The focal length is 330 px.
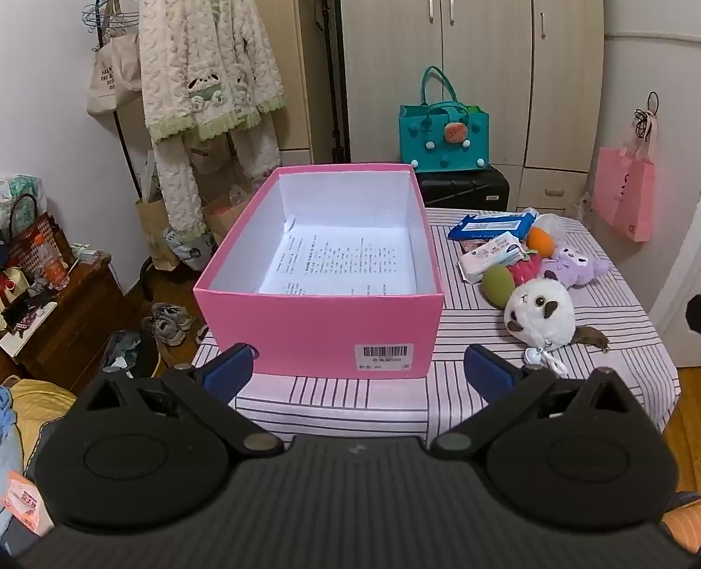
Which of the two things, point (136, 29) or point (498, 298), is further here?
point (136, 29)

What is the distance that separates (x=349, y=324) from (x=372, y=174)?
0.283 metres

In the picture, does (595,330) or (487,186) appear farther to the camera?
(487,186)

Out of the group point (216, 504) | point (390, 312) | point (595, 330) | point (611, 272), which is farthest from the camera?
point (611, 272)

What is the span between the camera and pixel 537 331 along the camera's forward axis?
29.2cm

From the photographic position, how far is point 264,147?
47.42 inches

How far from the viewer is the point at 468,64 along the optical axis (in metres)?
0.914

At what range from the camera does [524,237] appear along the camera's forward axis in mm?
408

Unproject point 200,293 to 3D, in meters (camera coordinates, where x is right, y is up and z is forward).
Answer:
(-0.126, -0.008, 0.257)

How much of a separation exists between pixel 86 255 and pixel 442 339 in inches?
40.70

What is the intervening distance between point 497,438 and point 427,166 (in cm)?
106.5

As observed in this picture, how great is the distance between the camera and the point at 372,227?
1.705 feet

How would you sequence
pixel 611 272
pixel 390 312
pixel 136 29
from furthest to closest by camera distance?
pixel 136 29 → pixel 611 272 → pixel 390 312

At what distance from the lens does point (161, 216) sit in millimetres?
1193

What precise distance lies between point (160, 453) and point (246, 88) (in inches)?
46.33

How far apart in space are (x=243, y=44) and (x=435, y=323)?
3.725 feet

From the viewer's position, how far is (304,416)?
0.285 metres

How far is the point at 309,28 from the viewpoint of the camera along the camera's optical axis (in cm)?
100.6

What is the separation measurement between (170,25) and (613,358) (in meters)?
1.143

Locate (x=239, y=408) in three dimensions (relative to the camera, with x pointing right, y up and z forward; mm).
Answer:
(-109, -122, 294)

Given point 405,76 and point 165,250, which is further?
point 165,250

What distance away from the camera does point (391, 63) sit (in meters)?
0.941

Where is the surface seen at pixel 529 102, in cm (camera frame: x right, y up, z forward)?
(67.4, 67.6, 96.7)
